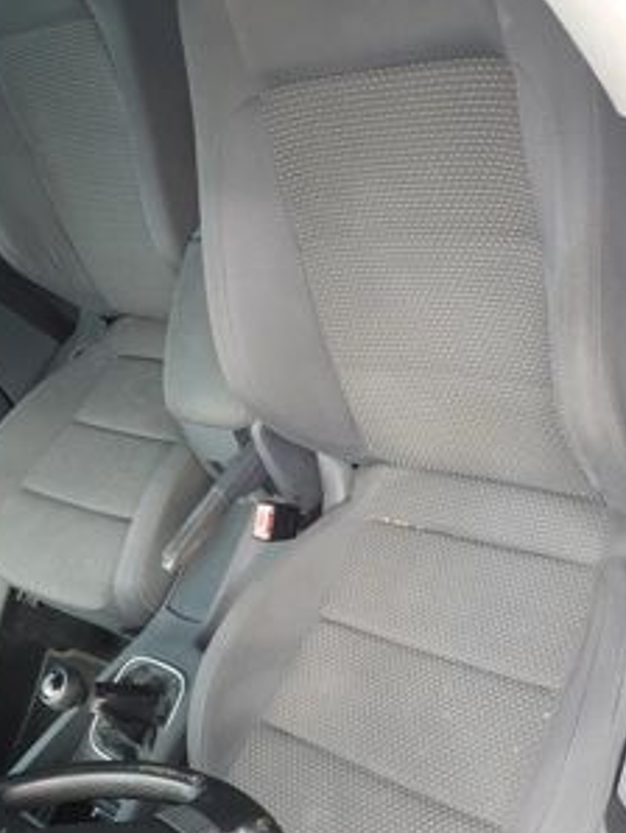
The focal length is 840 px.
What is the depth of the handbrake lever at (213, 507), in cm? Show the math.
Endpoints: (259, 456), (165, 571)
Actual size ~ 20.0 cm
Apparent size = sqrt((259 - 165)**2 + (571 - 456)**2) = 149 px
Distance = focal length * actual size / apparent size = 840 * 20.0 / 149 = 112.8 cm
